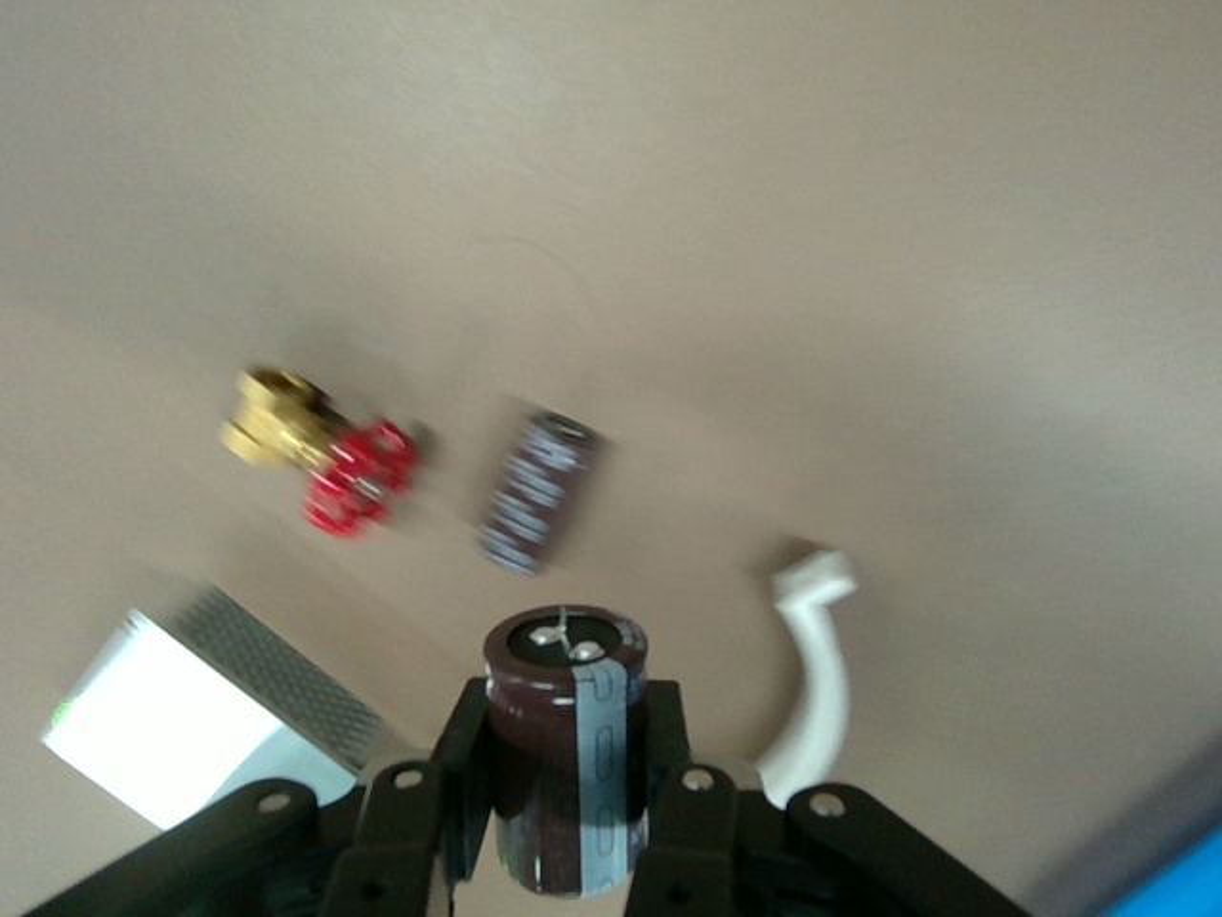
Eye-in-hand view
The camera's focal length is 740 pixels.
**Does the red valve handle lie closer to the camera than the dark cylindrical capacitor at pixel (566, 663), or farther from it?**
Farther

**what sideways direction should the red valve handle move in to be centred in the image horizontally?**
Right

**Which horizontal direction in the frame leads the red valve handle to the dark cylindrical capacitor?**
Right

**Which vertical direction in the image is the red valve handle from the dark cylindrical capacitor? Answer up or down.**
Up

